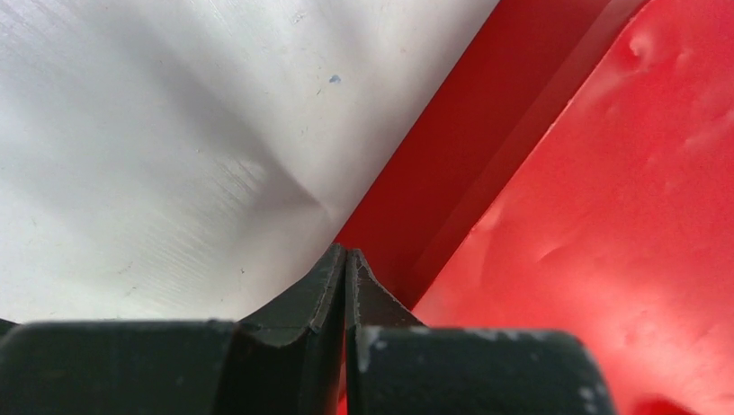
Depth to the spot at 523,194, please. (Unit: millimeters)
It's about 136 millimeters away.
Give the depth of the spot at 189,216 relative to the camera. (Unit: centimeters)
The spot at 189,216 sits about 14.1 centimeters away.
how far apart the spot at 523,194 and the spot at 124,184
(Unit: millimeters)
Around 133 millimeters, point to point.
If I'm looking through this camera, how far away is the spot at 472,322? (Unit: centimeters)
Somewhere near 16.2 centimeters.
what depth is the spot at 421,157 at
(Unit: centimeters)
Looks like 15.1 centimeters.
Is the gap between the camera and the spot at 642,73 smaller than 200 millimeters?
Yes
